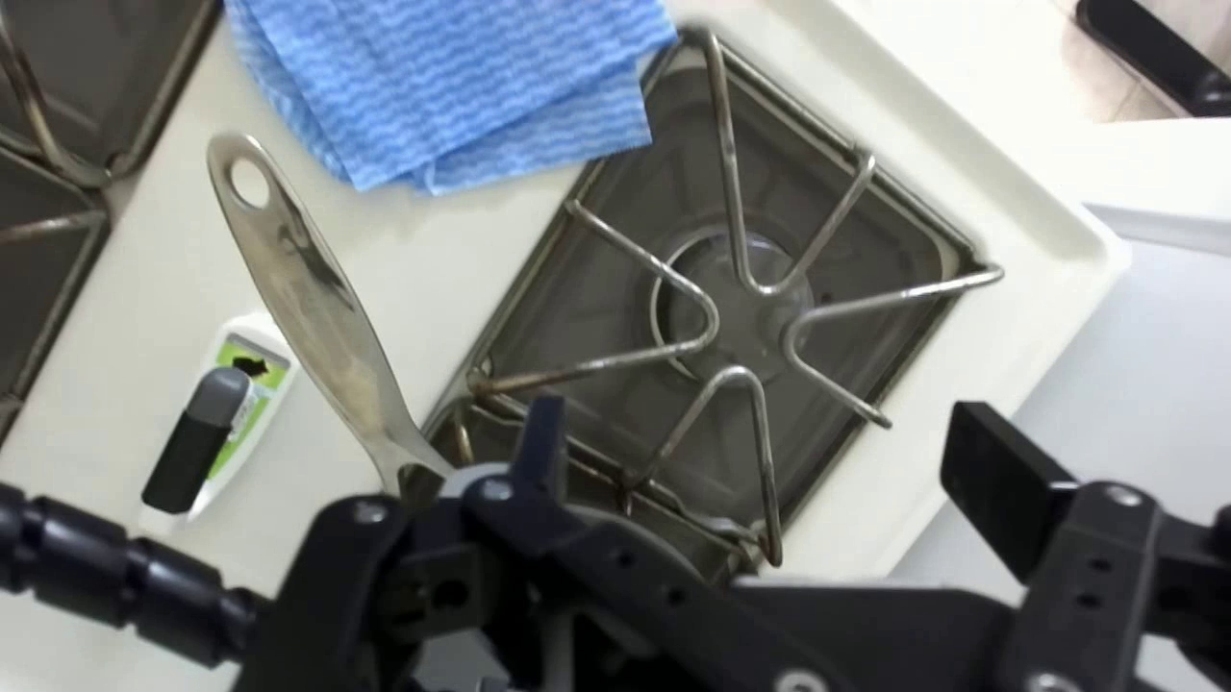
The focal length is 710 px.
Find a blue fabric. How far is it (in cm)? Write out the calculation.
Pixel: (446, 94)
Edges: (266, 97), (640, 97)
Apparent size = 640 - 266 = 374 px
Physical size ≈ 17.0 cm
Depth = focal length × physical size / apparent size = 710 × 17.0 / 374 = 32.3 cm
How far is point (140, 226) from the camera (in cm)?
32.9
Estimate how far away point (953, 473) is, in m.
0.156
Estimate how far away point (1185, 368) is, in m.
0.381
